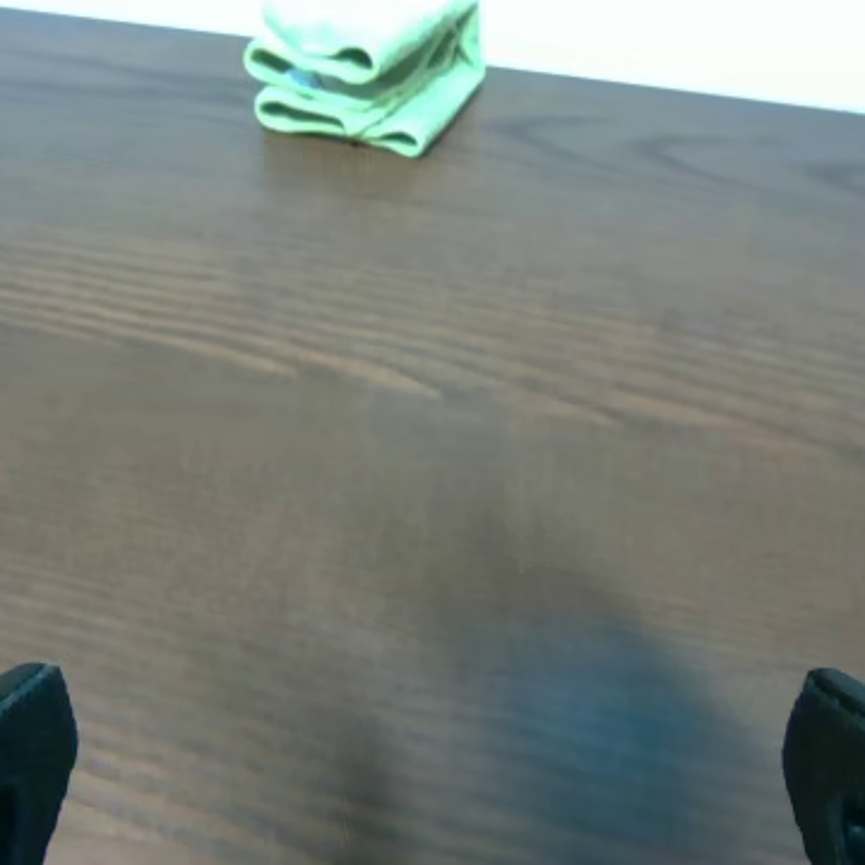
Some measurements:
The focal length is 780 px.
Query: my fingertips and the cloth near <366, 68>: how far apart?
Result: about 413 mm
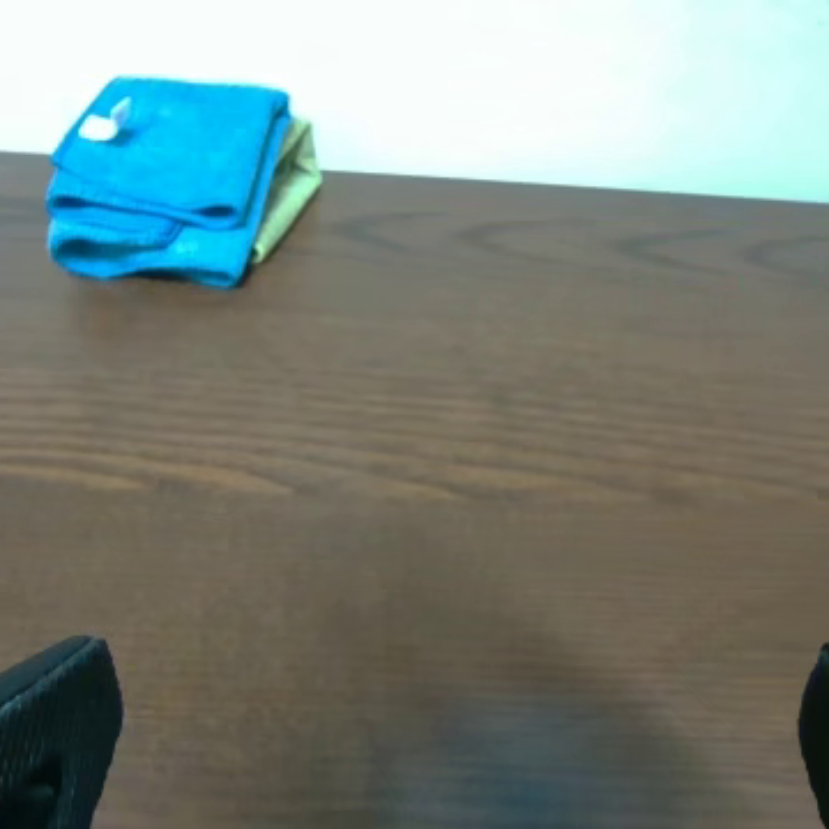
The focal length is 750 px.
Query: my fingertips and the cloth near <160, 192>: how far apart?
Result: about 410 mm
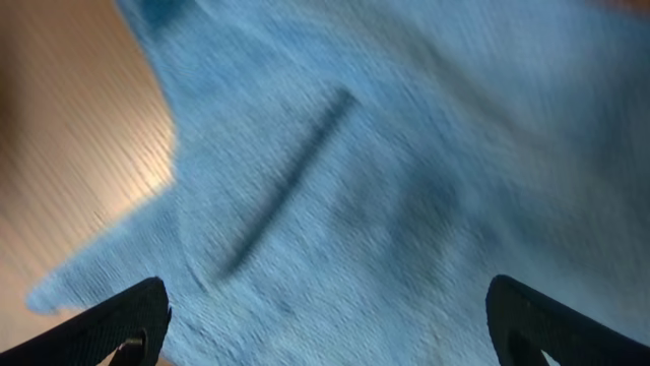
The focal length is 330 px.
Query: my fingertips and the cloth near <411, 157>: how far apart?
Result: about 91 mm
